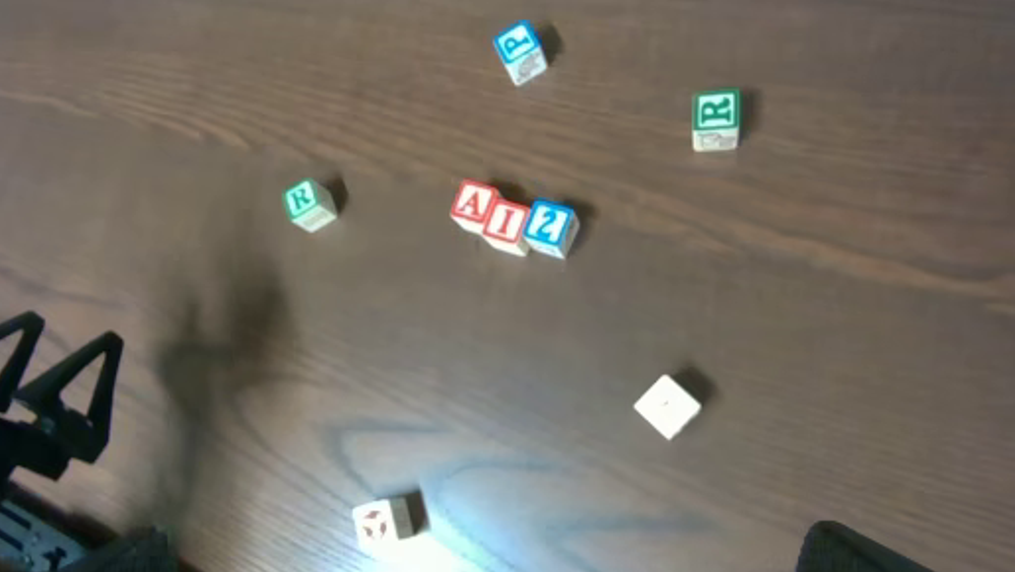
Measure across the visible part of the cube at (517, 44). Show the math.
True size: about 4.0 cm
Edges: (509, 28), (533, 76)
Size in the image = sqrt((533 - 509)^2 + (76 - 28)^2) = 54 px
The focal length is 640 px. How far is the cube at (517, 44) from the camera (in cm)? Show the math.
Depth = focal length * true size / size in the image = 640 * 4.0 / 54 = 47.4 cm
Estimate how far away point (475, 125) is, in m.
0.527
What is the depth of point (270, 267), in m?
0.571
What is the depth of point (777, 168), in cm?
44.1
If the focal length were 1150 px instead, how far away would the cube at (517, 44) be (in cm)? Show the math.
Depth = focal length * true size / size in the image = 1150 * 4.0 / 54 = 85.2 cm
